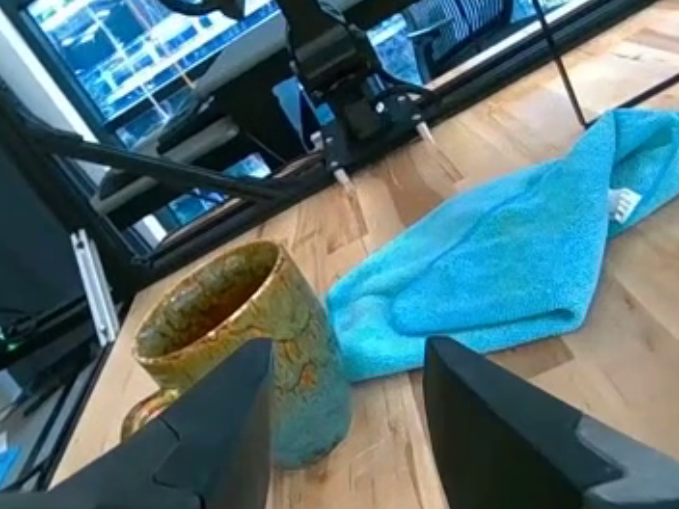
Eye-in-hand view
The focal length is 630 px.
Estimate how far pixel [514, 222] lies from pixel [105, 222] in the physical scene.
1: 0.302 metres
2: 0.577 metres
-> 2
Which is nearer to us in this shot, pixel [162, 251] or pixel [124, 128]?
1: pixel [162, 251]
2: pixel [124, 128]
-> 1
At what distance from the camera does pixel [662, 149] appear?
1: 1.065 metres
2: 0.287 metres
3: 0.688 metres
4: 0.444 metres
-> 4
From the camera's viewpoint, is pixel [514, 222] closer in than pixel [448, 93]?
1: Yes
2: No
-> 1
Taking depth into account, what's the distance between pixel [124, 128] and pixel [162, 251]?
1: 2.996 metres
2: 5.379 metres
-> 1
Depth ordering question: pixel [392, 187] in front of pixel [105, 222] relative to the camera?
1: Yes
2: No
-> 1
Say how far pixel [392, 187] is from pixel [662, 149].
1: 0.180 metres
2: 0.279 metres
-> 2
